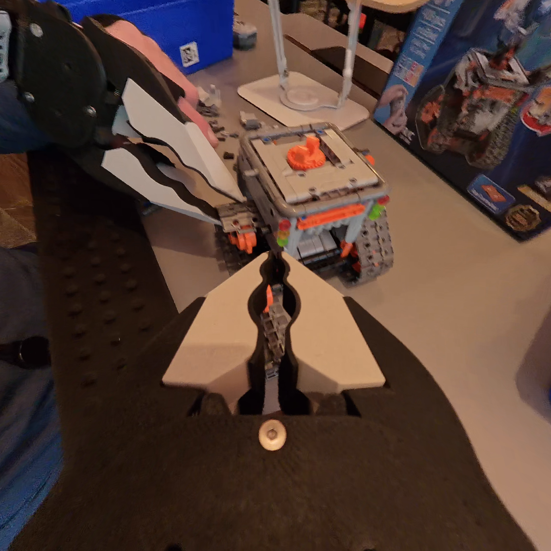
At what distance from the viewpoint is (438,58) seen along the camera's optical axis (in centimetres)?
31.0

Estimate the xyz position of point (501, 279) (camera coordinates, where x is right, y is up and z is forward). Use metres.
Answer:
(0.260, -0.004, 0.266)

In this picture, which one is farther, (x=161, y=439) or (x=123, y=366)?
(x=123, y=366)

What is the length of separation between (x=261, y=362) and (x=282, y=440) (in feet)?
0.09

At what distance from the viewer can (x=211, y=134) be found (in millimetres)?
203

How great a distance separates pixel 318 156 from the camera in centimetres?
17.6

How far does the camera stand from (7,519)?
0.820ft

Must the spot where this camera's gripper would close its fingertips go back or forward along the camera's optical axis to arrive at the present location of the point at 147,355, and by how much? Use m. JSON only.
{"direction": "back", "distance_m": 0.082}

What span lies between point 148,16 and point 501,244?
626 mm

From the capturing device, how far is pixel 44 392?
0.23m

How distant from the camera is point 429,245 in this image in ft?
0.94

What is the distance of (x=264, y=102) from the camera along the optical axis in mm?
436

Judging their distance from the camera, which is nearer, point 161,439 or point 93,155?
point 161,439

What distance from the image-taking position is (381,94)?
1.302 feet

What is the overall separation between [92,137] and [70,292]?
5.29 inches

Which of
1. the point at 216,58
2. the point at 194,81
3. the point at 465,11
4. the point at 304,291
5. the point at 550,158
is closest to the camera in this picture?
the point at 304,291

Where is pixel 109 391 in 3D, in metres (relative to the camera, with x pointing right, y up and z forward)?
(-0.124, -0.087, 0.173)

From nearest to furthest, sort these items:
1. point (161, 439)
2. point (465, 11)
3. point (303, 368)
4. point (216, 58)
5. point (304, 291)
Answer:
point (161, 439) < point (303, 368) < point (304, 291) < point (465, 11) < point (216, 58)

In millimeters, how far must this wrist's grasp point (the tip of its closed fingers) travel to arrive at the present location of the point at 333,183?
63

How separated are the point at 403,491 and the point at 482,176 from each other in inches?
15.82

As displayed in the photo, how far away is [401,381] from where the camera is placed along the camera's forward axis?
0.211ft

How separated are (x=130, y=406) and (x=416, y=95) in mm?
488

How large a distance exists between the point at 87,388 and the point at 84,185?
235 millimetres

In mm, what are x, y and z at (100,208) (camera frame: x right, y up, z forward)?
(-198, 76, 261)

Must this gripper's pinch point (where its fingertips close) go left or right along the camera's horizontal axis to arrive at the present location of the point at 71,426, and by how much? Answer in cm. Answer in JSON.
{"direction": "left", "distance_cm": 14.3}

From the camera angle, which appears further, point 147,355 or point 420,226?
point 420,226

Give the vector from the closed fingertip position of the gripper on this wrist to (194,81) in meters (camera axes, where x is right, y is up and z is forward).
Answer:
(-0.164, 0.376, 0.314)
